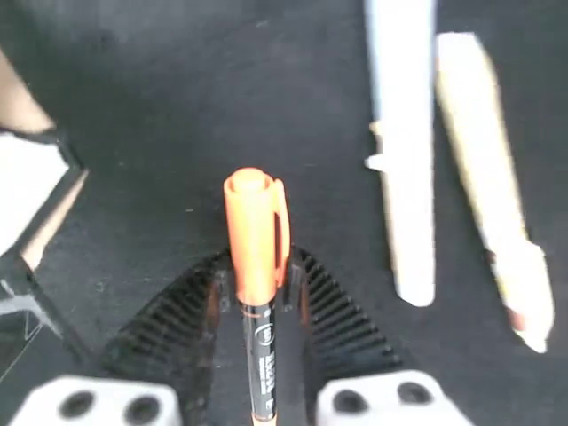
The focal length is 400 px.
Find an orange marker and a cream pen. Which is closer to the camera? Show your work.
Orange marker: at (253, 223), depth ≈ 11.5 cm
Cream pen: at (493, 186), depth ≈ 14.1 cm
Depths: 11.5 < 14.1
Closer: orange marker
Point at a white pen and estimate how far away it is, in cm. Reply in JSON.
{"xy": [404, 151], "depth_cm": 13.5}
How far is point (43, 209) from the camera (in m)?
0.160
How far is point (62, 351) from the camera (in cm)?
19.6
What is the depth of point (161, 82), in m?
0.136
